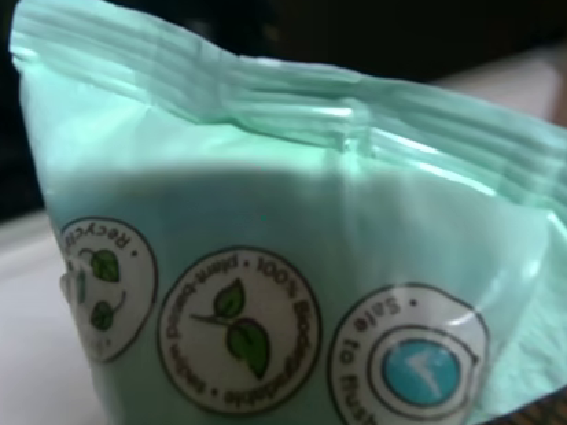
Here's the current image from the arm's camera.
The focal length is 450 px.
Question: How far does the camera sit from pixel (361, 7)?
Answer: 0.535 m

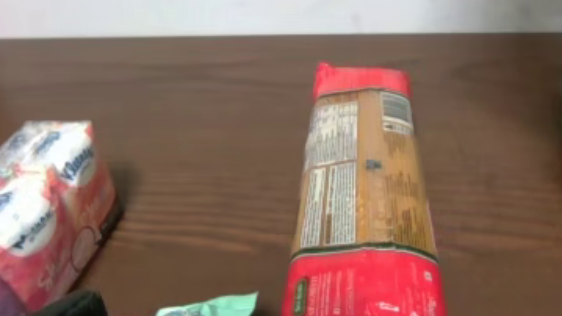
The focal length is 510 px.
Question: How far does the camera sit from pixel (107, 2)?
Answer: 0.645 m

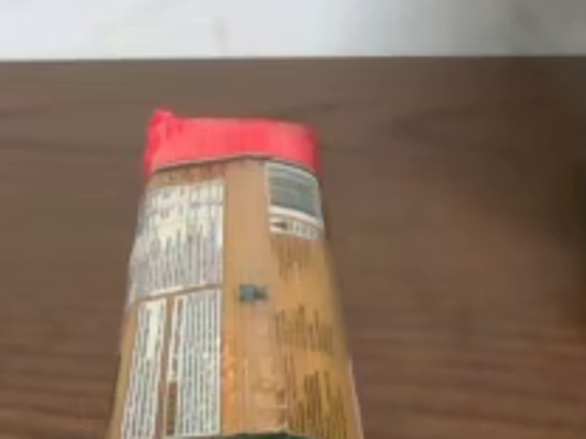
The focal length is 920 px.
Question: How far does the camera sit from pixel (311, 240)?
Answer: 0.389 m

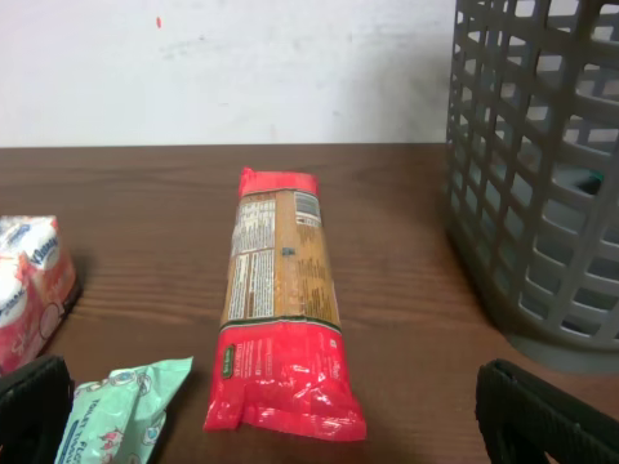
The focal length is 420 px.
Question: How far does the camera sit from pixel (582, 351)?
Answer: 0.282 m

